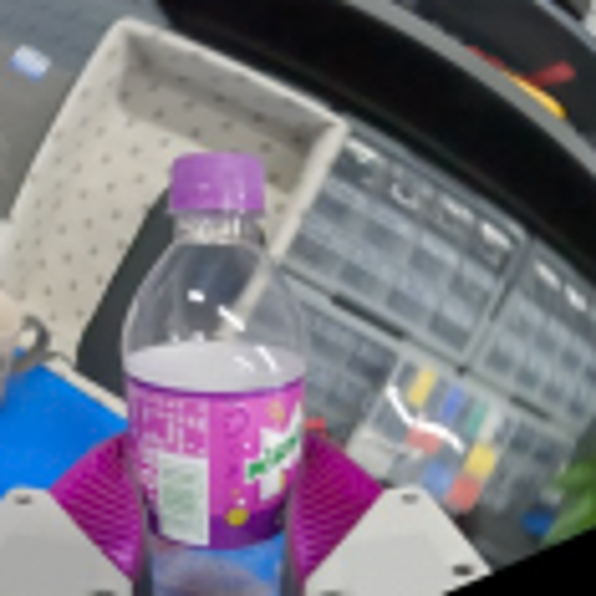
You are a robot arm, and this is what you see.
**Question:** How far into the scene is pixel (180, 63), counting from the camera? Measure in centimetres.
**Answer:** 38.3

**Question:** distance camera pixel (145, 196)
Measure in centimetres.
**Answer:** 44.5

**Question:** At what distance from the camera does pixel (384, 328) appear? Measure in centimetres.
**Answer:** 50.4

